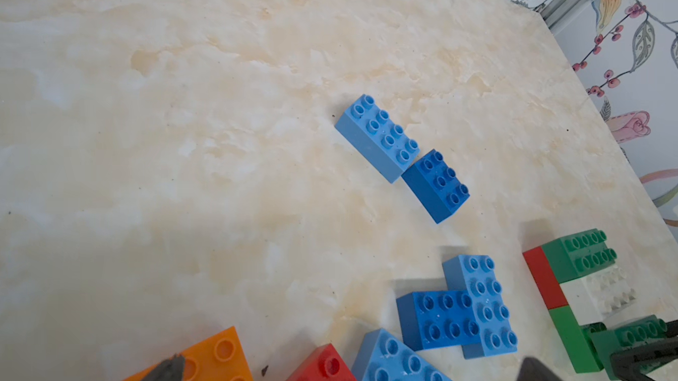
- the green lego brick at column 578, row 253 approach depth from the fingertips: 16.1cm
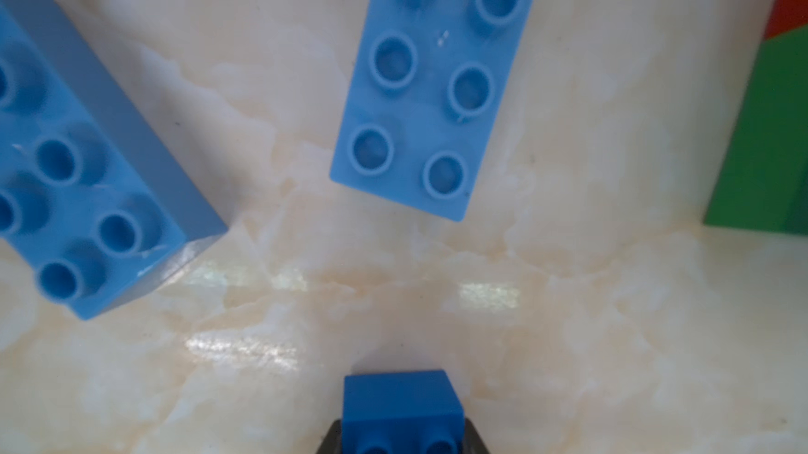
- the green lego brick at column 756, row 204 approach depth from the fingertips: 1.9cm
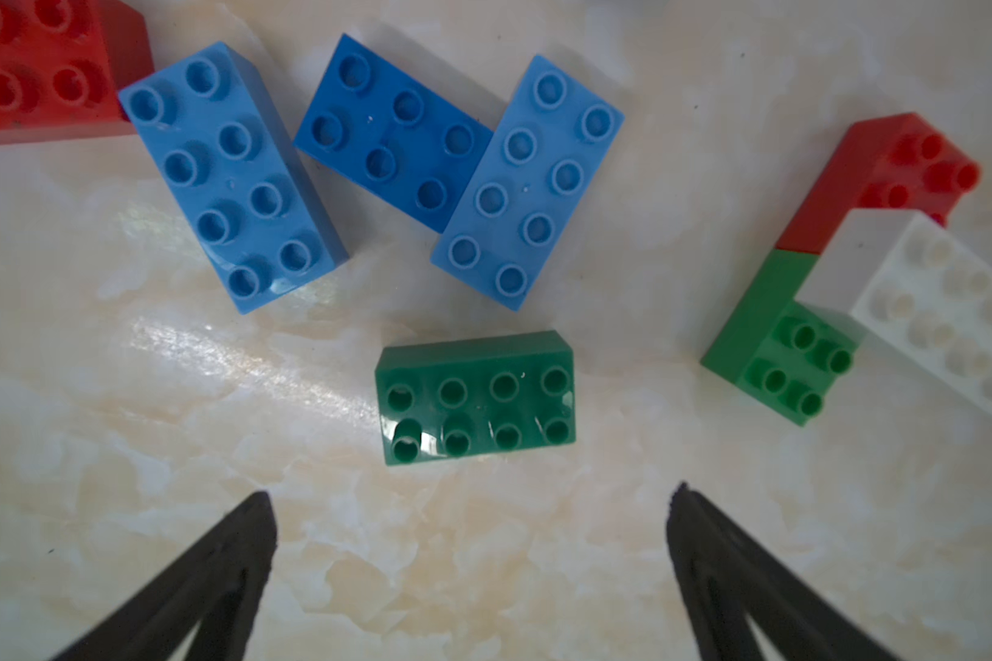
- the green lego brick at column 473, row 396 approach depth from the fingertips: 4.1cm
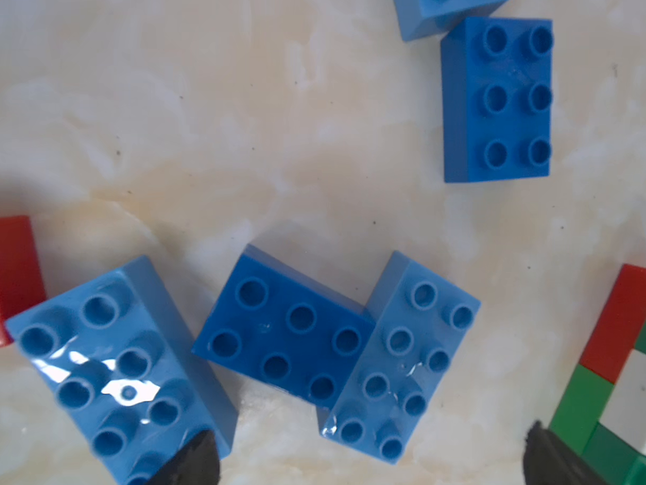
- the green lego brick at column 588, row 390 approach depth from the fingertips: 5.5cm
